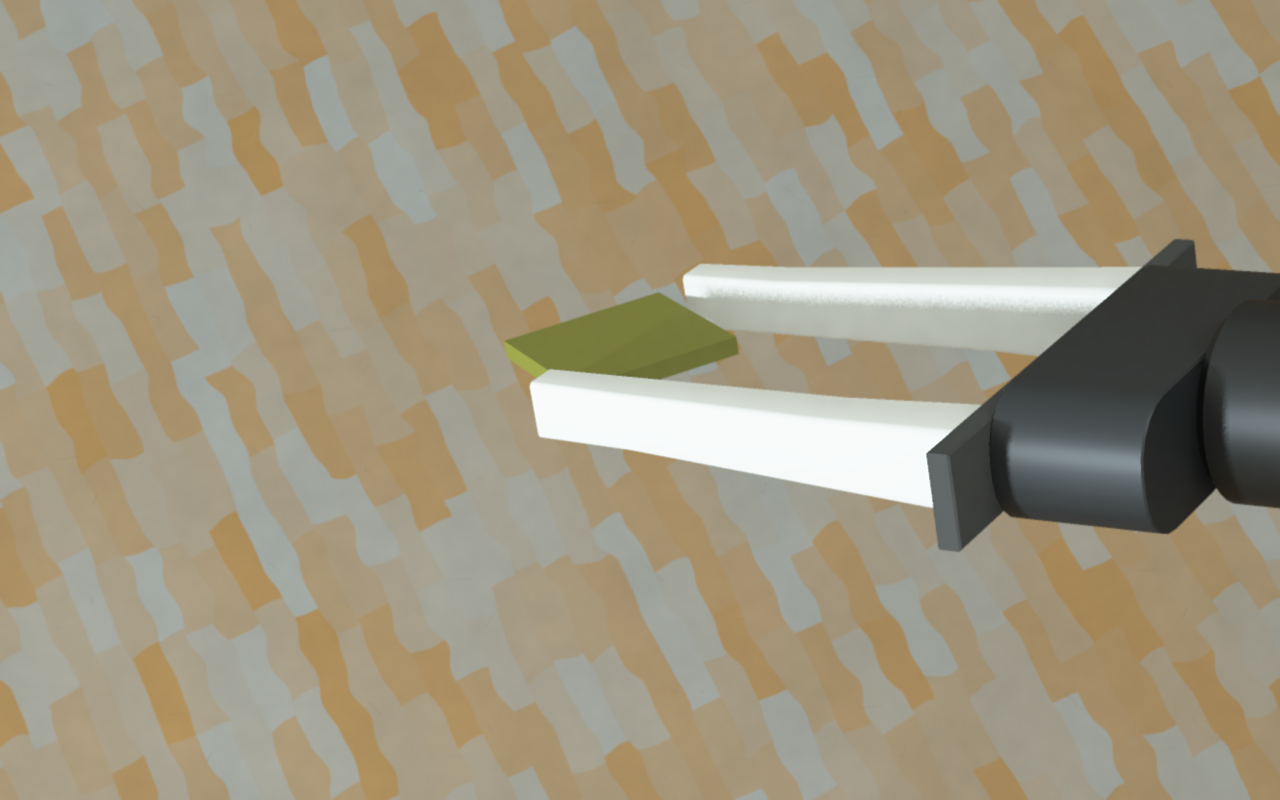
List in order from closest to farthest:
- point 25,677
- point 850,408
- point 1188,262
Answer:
point 850,408
point 1188,262
point 25,677

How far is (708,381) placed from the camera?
79.11 inches

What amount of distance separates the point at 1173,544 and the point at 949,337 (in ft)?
3.600

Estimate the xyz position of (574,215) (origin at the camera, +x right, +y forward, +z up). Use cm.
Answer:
(-3.9, 205.7, 10.9)

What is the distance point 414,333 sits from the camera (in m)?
2.040

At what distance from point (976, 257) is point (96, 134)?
53.9 cm

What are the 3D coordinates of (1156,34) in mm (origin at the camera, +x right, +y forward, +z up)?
(307, 2061, 217)

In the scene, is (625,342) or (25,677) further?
(25,677)

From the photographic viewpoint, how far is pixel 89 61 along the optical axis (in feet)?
6.985

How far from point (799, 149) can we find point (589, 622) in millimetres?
315

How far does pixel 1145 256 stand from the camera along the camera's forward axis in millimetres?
2010

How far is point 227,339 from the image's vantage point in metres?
2.051

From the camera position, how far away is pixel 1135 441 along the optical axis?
759mm

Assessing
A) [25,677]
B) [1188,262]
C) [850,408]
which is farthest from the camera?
[25,677]

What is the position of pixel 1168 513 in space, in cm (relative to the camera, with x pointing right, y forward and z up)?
(11.7, 77.1, -2.5)

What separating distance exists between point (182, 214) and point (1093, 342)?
4.411 feet

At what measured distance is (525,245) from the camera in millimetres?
2053

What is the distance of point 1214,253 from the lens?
2.006m

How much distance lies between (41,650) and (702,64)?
522 mm

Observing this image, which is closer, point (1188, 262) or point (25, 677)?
point (1188, 262)

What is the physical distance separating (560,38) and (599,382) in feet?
4.175

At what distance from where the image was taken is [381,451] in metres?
2.014
